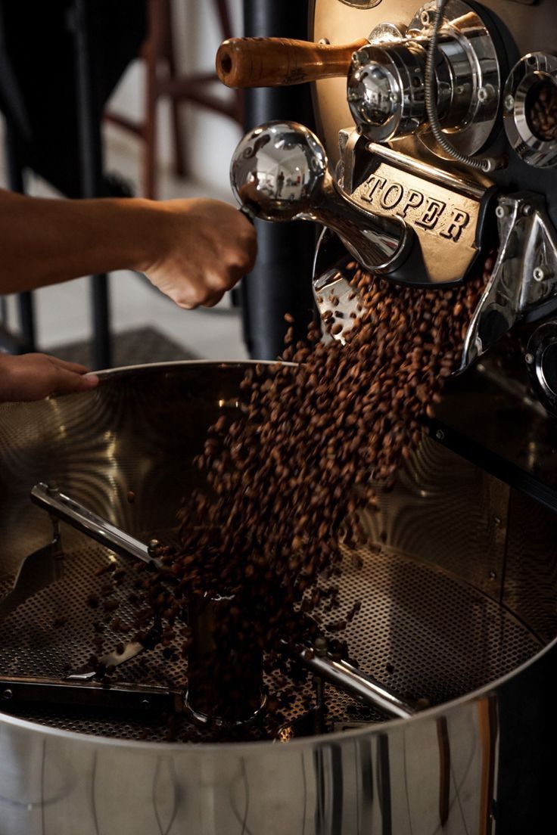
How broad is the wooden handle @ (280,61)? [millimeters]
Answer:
41 millimeters
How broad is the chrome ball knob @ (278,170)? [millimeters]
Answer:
85 millimeters
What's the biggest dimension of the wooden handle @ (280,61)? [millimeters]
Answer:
129 millimeters
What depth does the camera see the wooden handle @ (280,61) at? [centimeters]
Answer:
144.6 centimeters
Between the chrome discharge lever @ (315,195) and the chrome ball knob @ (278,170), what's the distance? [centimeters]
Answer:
4.7 centimeters
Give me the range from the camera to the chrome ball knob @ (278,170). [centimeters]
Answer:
142.8 centimeters
